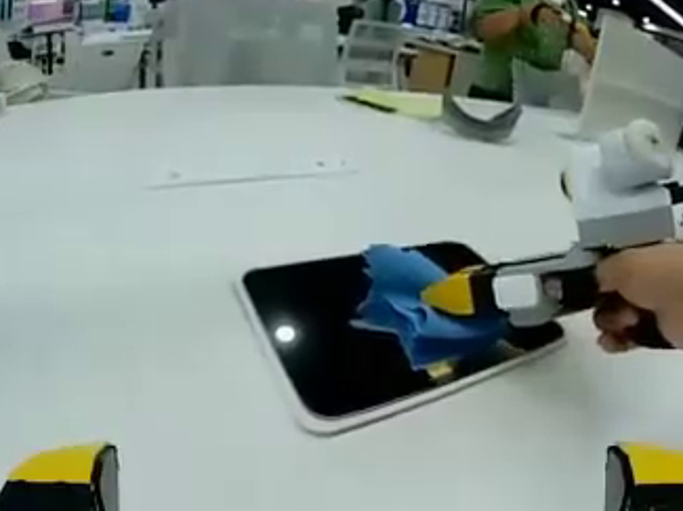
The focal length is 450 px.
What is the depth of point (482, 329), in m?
0.306
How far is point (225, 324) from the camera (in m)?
0.305
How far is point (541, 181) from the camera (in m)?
0.694
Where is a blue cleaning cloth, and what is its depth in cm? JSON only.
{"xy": [436, 337], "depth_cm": 29.7}
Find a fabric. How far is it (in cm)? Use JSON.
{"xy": [539, 45], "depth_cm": 137.7}
